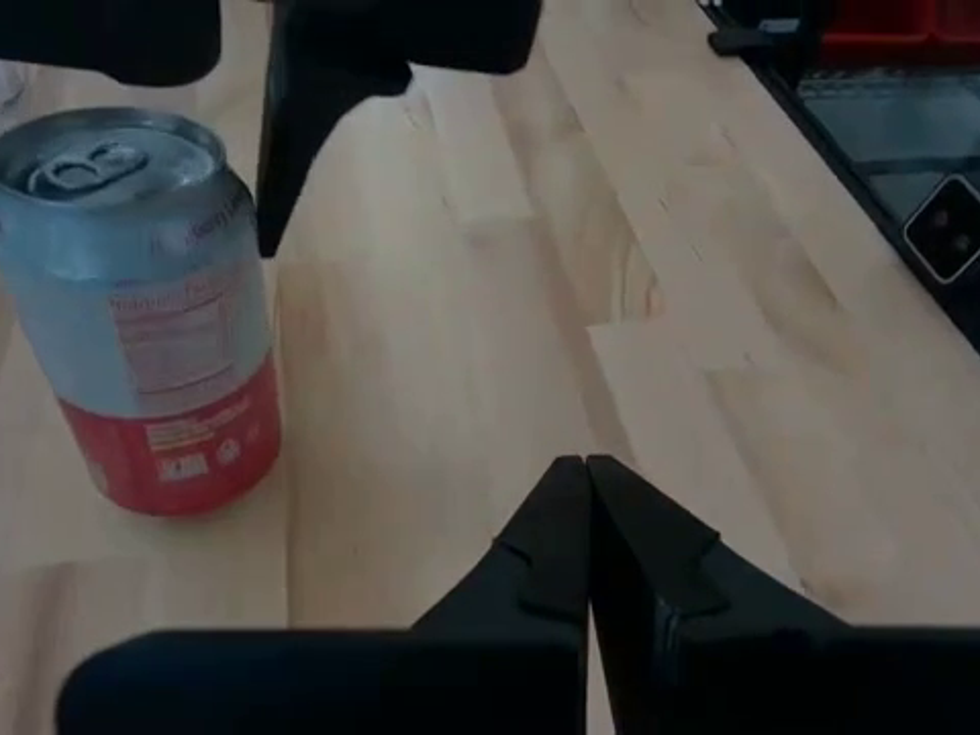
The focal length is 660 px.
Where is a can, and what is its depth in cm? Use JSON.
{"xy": [117, 203], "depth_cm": 15.7}
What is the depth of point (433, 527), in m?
0.249
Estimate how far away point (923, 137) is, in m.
1.799
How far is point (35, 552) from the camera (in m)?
0.229
